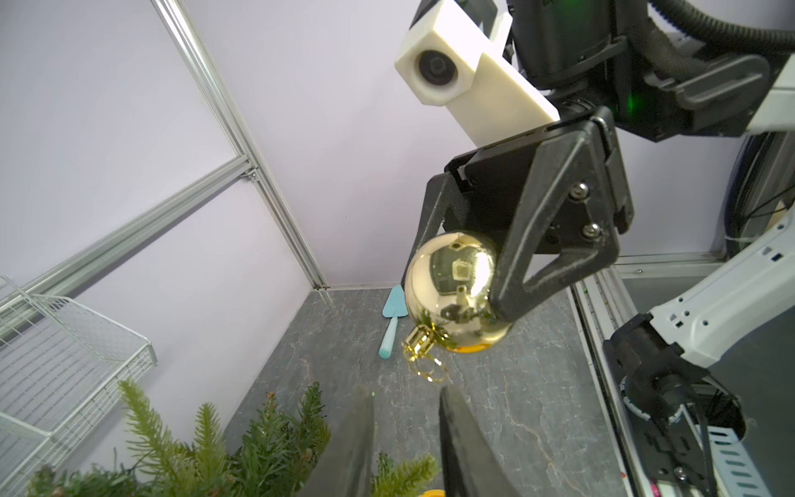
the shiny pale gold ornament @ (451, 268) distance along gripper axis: 0.037 m
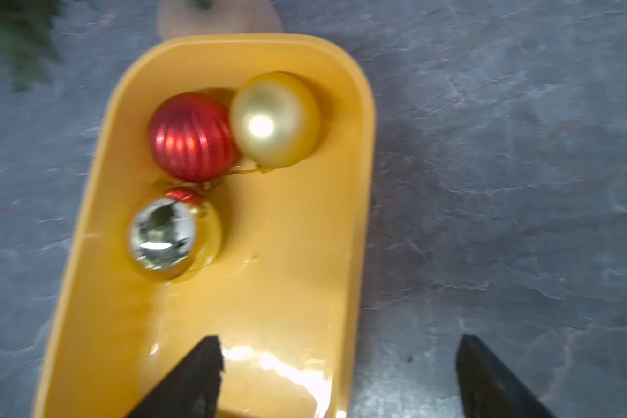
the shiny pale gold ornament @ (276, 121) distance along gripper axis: 0.123 m
